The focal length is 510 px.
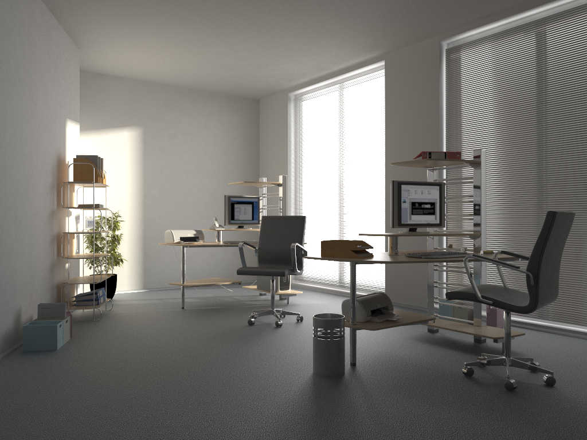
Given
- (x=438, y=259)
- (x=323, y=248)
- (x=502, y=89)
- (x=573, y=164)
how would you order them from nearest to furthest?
1. (x=438, y=259)
2. (x=323, y=248)
3. (x=573, y=164)
4. (x=502, y=89)

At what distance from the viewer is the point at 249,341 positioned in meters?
4.19

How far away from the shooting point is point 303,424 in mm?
2473

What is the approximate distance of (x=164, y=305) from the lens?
5954 mm

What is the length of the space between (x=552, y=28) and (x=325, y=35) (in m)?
2.19

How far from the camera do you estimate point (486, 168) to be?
16.7 feet

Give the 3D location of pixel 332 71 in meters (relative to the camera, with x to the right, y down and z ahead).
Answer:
(0.52, -1.99, 6.79)

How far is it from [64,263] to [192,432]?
3.56 meters

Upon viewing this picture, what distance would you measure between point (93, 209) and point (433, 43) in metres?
3.98

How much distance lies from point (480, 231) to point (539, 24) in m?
2.10

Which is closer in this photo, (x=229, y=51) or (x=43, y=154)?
(x=43, y=154)

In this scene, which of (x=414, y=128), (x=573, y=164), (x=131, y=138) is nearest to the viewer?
(x=573, y=164)

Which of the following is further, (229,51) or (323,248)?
(229,51)

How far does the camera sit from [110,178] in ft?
22.8

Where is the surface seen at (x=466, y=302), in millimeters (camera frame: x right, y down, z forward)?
(1442, 686, 4240)

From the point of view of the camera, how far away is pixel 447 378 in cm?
318

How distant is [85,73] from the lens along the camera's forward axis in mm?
6759

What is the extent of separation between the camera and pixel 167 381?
3.14 m

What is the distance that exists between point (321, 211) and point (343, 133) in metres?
1.21

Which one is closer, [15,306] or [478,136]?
[15,306]

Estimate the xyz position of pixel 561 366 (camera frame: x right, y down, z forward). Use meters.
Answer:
(1.82, 0.99, 3.45)

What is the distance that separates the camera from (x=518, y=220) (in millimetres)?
4819

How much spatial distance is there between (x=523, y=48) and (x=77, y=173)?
14.9 feet
